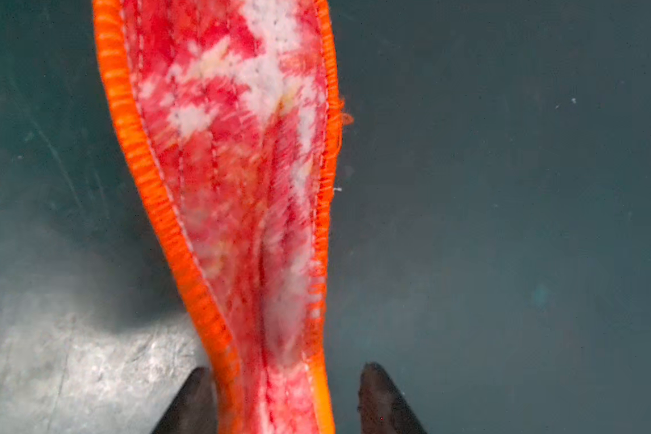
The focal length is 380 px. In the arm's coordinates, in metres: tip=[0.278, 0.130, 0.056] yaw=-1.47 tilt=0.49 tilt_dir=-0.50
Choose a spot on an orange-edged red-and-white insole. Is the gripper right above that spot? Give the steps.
Orange-edged red-and-white insole: at (214, 39)
Going straight down, the gripper lands at: (284, 379)
Gap right in the picture: about -0.017 m
Gap up in the picture: about 0.085 m
Picture right, in the arm's axes = (cos(yaw), sin(yaw)) = (cos(-1.47), sin(-1.47)) = (0.101, -0.995)
Picture up, in the arm's axes = (-sin(yaw), cos(yaw)) = (0.995, 0.101)
Move = gap right * picture right + gap up * picture up = -0.017 * (0.101, -0.995) + 0.085 * (0.995, 0.101) = (0.083, 0.026) m
New position = tip + move = (0.278, 0.130) + (0.083, 0.026) = (0.361, 0.156) m
Length of the move = sqrt(0.083^2 + 0.026^2) = 0.087 m
Lined up (within 0.02 m)? 0.087 >= 0.02, so no
